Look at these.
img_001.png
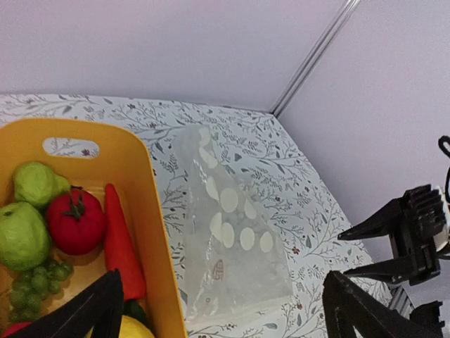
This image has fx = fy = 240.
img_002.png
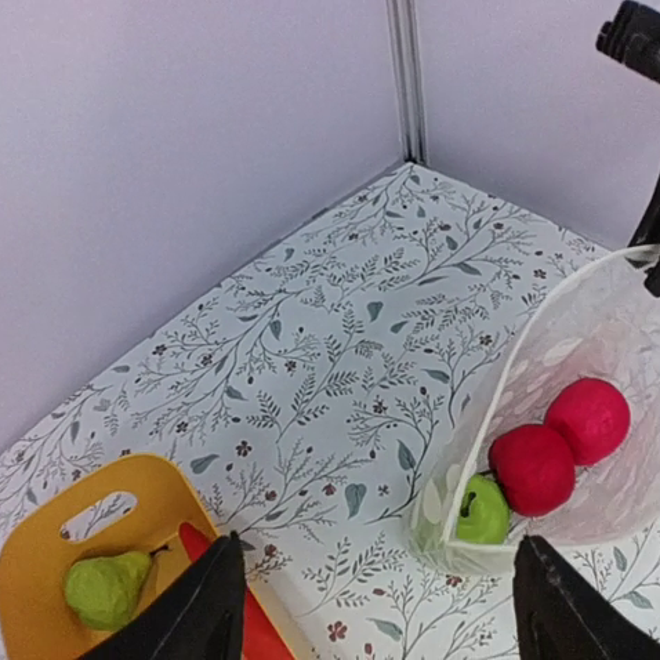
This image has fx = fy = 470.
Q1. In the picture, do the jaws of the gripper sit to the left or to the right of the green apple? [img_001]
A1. Right

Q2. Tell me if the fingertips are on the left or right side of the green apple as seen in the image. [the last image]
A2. Left

